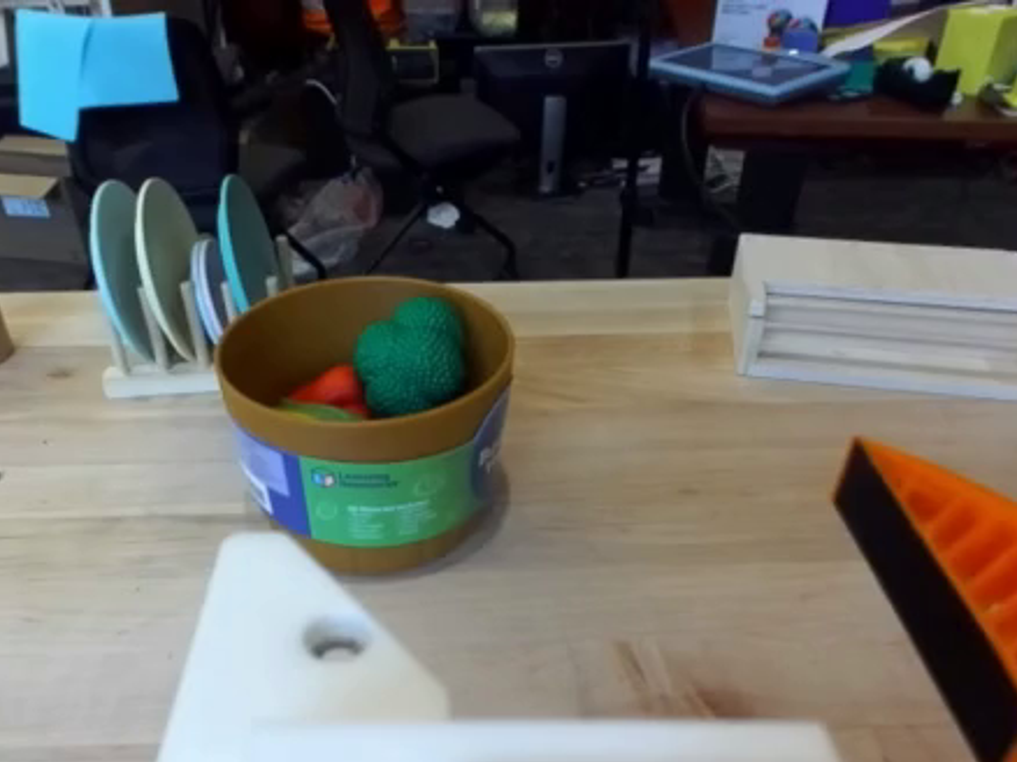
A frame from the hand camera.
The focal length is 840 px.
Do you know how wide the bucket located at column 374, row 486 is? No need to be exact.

Approximately 12 centimetres.

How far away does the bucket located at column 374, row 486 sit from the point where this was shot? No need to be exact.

Approximately 36 centimetres.

